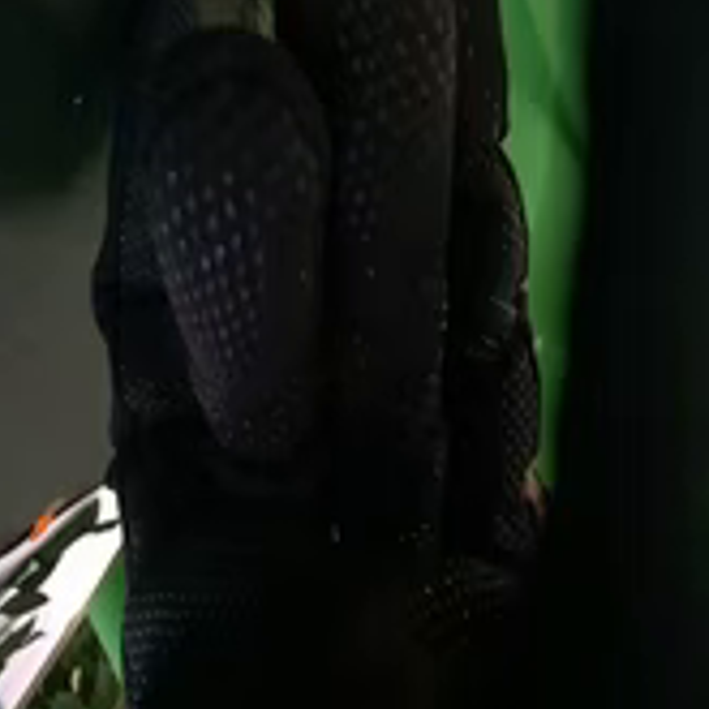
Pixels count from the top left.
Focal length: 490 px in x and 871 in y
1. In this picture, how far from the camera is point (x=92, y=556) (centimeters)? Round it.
roughly 28 cm
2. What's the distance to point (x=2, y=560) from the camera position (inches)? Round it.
roughly 7 in
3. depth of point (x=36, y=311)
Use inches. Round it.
roughly 5 in
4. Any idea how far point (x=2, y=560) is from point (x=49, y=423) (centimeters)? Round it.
roughly 6 cm
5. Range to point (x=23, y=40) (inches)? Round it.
roughly 3 in
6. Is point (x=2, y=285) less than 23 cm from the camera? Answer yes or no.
yes
